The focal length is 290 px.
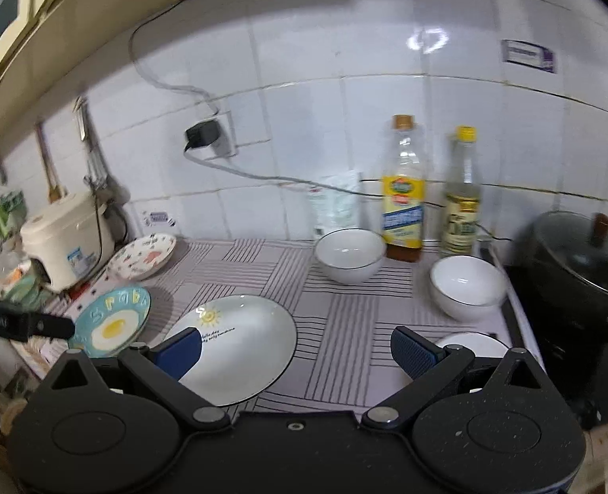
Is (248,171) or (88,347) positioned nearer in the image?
(88,347)

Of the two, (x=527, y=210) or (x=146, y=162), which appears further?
(x=146, y=162)

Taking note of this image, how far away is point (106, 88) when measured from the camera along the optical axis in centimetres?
53.9

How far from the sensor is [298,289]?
0.497 metres

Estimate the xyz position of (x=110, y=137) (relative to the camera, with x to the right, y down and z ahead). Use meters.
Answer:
(-0.504, -0.298, 0.615)

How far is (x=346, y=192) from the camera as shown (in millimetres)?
529

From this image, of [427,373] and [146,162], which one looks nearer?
[427,373]

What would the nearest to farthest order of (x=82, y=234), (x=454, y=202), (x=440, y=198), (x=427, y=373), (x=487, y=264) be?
1. (x=427, y=373)
2. (x=487, y=264)
3. (x=454, y=202)
4. (x=440, y=198)
5. (x=82, y=234)

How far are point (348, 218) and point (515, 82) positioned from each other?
422 millimetres

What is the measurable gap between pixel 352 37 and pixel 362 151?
214mm

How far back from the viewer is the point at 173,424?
0.157ft

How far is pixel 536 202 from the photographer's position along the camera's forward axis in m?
0.456

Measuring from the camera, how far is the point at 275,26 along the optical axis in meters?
0.418

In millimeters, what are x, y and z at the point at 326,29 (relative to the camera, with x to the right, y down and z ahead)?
(41, -376, 405)

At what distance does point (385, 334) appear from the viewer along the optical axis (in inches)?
15.16

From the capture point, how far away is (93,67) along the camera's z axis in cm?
51.0

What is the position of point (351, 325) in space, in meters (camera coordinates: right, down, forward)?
(0.068, 0.112, 0.410)

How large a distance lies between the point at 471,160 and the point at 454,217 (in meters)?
0.099

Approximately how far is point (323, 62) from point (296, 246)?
14.61 inches

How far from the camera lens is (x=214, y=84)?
50.2cm

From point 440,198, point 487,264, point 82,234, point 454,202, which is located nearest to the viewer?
point 487,264

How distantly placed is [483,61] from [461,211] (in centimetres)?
27.6

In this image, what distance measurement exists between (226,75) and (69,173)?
26.14 inches
